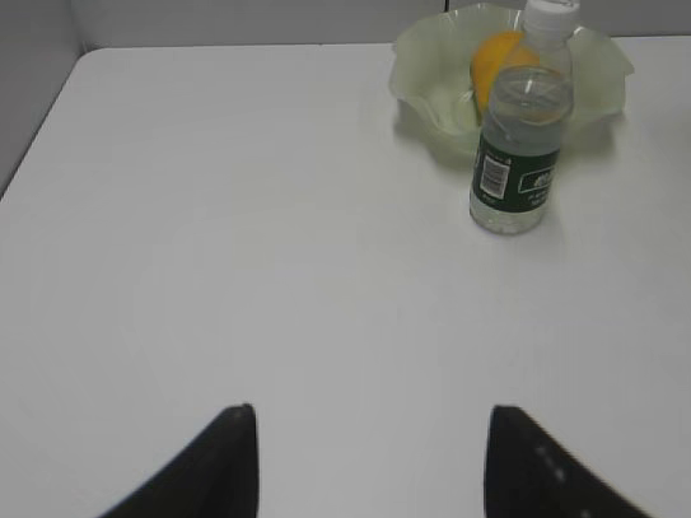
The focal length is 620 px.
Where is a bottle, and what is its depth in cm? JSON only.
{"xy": [530, 107], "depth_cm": 40.8}
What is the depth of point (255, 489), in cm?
11.5
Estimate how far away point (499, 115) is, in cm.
42.2
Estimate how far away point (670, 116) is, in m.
0.588
